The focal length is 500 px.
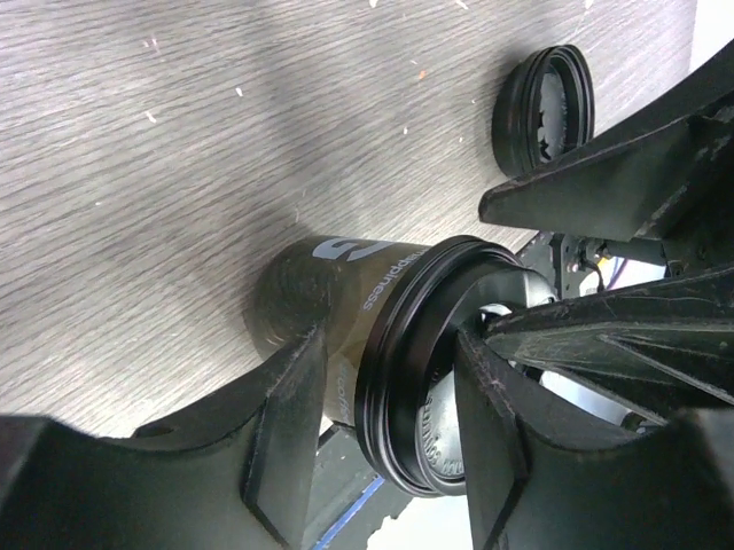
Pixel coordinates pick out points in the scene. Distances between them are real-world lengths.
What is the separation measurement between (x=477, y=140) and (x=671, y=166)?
15.0cm

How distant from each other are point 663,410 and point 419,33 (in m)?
0.200

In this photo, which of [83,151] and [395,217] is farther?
[395,217]

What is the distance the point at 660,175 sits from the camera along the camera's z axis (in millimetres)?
165

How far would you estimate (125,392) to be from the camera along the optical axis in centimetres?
18.5

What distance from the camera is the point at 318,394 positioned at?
0.428 feet

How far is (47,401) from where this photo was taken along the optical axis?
0.547ft

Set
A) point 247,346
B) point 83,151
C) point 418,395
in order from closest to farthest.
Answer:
point 418,395
point 83,151
point 247,346

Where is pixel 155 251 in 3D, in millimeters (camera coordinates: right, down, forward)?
(-75, -8, 180)

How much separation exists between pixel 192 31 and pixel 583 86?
0.267 metres

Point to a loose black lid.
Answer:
(544,109)

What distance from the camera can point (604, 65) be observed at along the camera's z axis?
40.5 cm

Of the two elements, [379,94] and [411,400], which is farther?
[379,94]

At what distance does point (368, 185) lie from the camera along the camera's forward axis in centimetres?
24.5

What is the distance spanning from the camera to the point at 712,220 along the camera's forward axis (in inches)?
6.58

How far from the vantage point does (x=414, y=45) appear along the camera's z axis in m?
0.245

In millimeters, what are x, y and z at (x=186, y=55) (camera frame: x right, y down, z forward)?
(-61, -74, 171)

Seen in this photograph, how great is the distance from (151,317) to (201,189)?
5.0 centimetres
